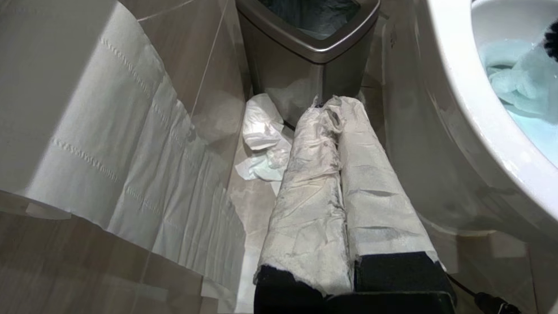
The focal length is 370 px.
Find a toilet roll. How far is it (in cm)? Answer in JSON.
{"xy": [66, 134], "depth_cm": 15.5}
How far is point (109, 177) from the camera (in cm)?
18.5
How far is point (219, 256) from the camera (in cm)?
43.1
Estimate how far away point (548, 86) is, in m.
0.590
